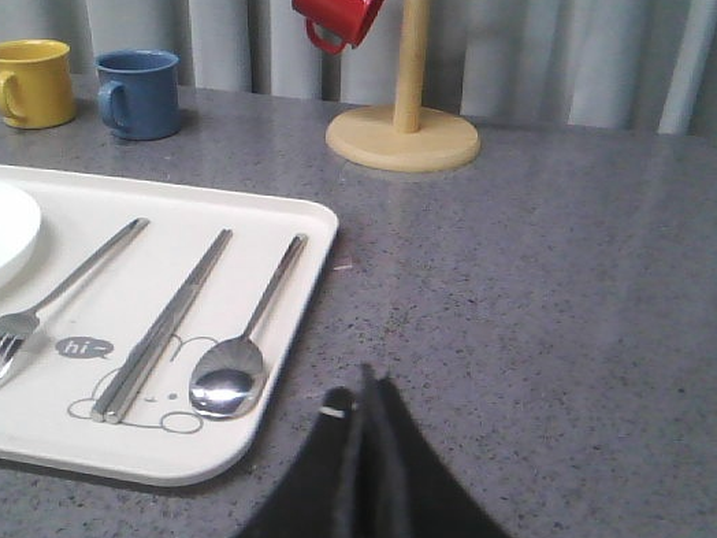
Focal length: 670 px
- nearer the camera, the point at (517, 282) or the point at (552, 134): the point at (517, 282)
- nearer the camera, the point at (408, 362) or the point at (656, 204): the point at (408, 362)
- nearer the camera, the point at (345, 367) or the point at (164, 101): the point at (345, 367)
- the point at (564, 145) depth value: 663 mm
